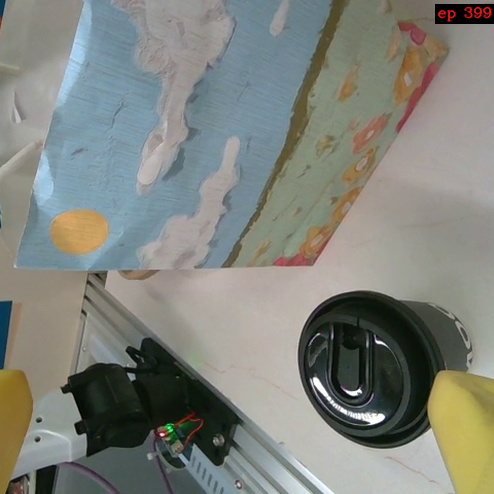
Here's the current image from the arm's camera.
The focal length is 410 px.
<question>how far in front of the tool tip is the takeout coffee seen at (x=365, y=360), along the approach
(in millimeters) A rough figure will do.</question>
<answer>100mm</answer>
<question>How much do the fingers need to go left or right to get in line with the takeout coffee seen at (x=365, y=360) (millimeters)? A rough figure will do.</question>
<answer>right 75mm</answer>
